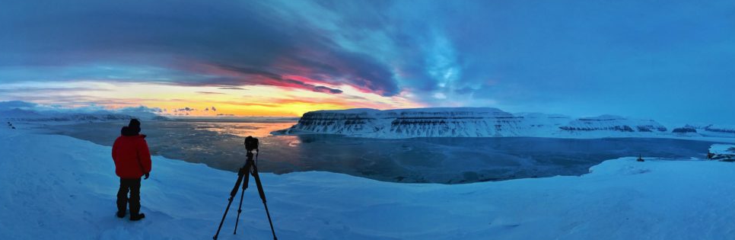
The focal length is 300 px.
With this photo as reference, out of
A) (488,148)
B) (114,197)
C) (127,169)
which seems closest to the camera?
(127,169)

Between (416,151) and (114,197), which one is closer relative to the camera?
(114,197)

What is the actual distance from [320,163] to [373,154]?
10030 millimetres

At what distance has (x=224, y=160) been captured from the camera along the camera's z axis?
2677 cm

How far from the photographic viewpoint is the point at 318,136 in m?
73.4

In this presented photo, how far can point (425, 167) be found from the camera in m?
25.6

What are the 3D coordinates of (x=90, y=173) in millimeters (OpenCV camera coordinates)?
(-7912, 1528, 8451)

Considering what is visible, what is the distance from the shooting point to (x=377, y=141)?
193 ft

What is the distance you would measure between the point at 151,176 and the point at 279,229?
7.12m

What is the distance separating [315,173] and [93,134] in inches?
2656

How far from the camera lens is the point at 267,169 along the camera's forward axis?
2257 centimetres

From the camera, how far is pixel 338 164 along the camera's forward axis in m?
26.2

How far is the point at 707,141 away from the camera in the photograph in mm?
69312

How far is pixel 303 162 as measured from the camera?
27.4m

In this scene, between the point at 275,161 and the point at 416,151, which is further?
the point at 416,151

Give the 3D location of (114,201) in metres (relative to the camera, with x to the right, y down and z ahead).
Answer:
(-5.11, 1.65, 5.99)

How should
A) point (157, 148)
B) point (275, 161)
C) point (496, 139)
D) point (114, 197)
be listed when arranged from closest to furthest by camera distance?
point (114, 197) → point (275, 161) → point (157, 148) → point (496, 139)

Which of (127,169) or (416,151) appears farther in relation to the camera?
(416,151)

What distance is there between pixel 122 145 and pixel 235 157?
25.9 metres

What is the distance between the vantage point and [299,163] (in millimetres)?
26787

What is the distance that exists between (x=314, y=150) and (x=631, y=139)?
8526cm

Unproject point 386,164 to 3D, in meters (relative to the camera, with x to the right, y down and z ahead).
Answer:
(1.85, 4.10, 27.34)

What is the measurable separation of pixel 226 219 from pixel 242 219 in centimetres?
32
